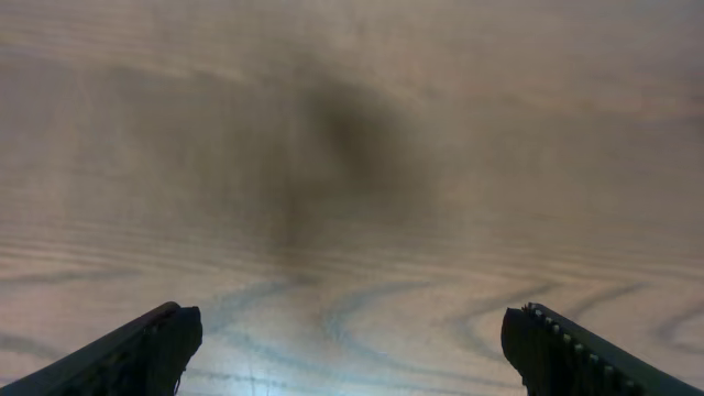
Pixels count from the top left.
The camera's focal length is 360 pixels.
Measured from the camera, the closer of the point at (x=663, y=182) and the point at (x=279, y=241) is the point at (x=279, y=241).
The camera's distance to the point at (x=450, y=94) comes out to thirty-six centimetres.
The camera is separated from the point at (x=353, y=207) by thirty-two centimetres.
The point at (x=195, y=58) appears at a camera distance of thirty-four centimetres.
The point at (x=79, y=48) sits thirty-three centimetres from the camera.
